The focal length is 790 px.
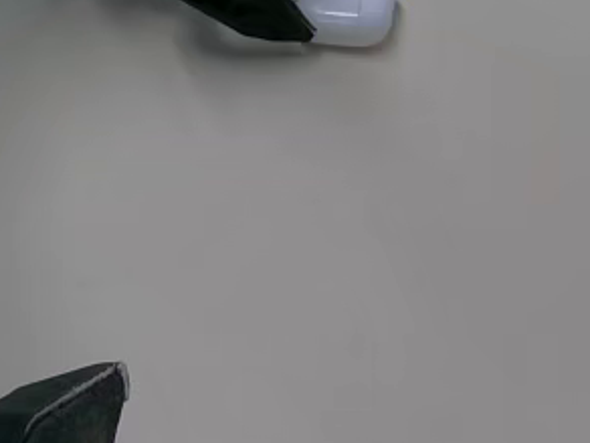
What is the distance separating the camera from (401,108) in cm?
35.2

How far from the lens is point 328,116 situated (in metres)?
0.350

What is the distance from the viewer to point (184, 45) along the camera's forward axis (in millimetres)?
383

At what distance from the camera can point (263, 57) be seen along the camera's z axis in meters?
0.375

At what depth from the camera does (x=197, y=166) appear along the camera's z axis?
33.4 cm

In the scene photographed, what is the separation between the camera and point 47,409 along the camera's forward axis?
7.9cm

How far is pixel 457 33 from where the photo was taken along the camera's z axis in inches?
15.05

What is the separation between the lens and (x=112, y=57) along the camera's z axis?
379 millimetres

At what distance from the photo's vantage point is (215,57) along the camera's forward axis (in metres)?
0.376
